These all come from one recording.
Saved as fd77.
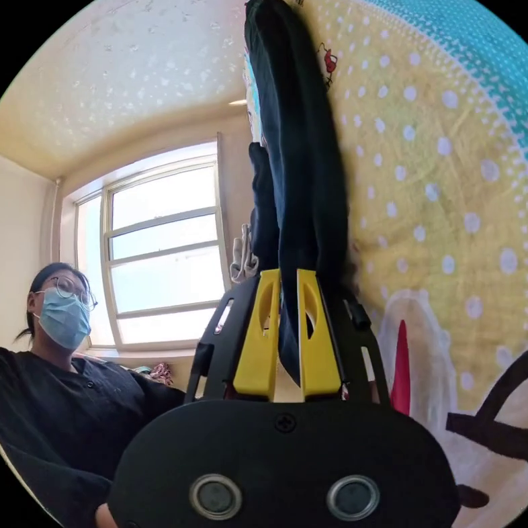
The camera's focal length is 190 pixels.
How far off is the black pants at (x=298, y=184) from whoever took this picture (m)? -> 0.110
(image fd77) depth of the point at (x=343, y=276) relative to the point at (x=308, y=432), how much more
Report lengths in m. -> 0.075
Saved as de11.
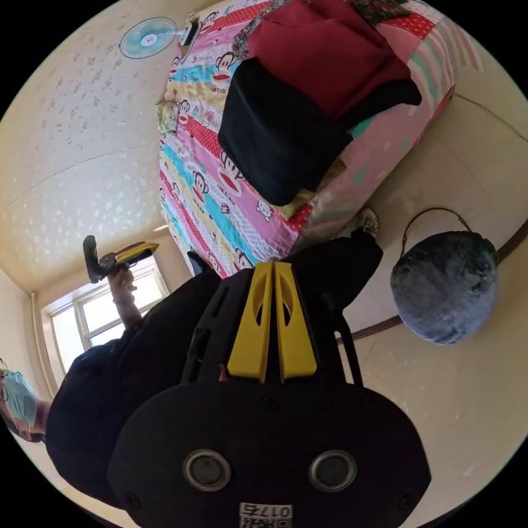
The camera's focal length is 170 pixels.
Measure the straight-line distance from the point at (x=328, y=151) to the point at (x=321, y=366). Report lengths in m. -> 0.182
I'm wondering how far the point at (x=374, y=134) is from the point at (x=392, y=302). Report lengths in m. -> 0.521
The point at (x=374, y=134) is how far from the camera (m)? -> 0.146
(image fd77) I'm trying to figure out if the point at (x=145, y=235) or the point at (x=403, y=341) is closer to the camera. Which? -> point at (x=403, y=341)
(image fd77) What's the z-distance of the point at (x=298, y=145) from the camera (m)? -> 0.105
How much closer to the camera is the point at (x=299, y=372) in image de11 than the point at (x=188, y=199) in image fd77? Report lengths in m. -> 1.143
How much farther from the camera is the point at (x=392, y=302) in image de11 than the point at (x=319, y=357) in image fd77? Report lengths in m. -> 0.401
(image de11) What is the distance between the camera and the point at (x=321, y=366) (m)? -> 0.058
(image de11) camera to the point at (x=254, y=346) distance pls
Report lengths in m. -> 0.066
